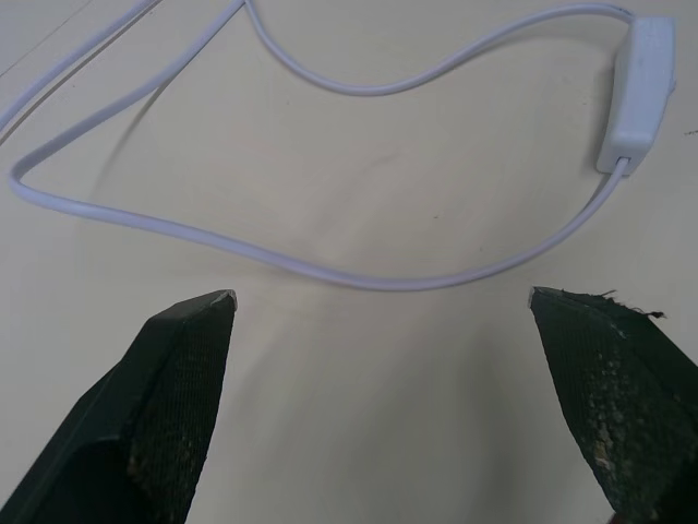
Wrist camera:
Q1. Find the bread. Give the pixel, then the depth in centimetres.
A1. I can't find the bread in this picture.

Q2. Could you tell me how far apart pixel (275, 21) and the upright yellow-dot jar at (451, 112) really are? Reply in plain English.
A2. I can't spot any upright yellow-dot jar.

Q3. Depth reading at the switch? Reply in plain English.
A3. Looks like 15.4 centimeters.

